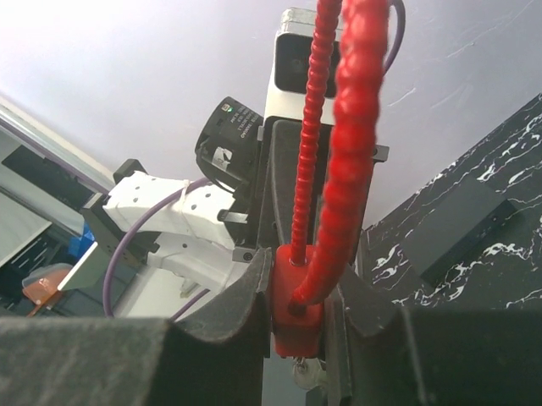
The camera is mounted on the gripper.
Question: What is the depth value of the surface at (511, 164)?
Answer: around 0.523 m

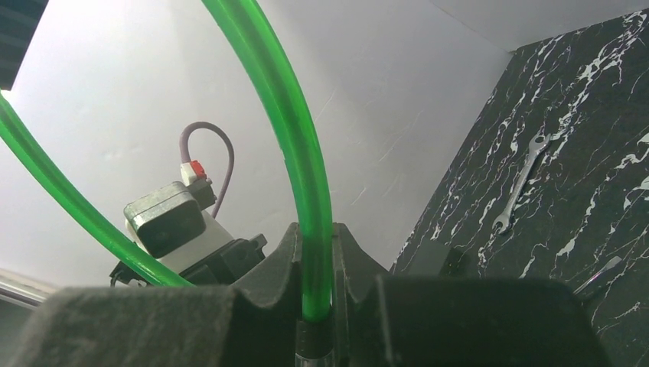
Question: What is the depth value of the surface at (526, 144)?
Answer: around 0.572 m

